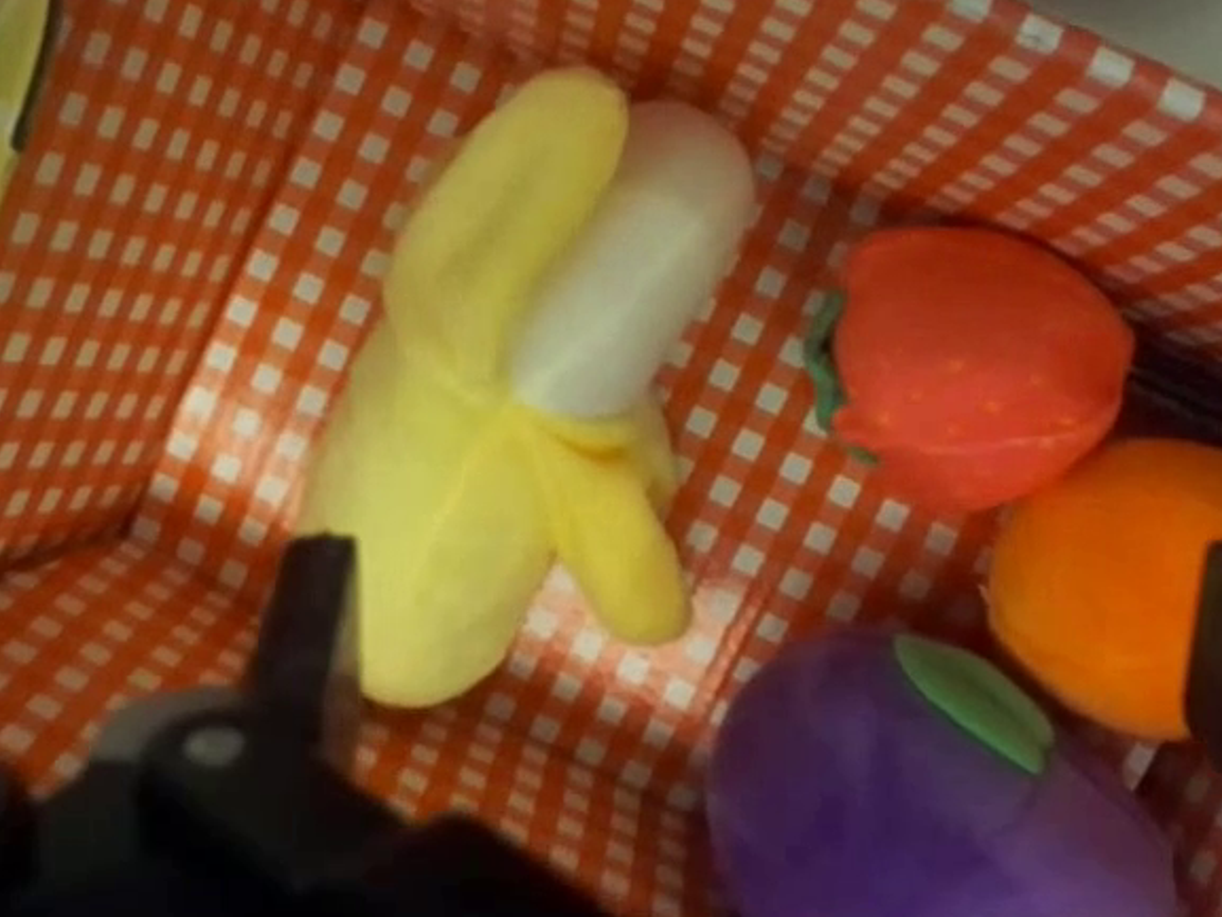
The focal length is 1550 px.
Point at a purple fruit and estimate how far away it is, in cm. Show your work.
Location: (909, 814)
Endpoints: (707, 787), (1116, 782)
Span in the image = √((1116 - 707)² + (787 - 782)²) = 409 px
Physical span ≈ 7.0 cm
Distance = focal length × physical span / span in the image = 1550 × 7.0 / 409 = 26.5 cm
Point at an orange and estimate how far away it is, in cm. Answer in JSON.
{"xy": [1098, 560], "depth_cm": 26.5}
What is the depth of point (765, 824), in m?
0.273
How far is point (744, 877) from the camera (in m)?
0.281
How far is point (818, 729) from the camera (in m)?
0.270
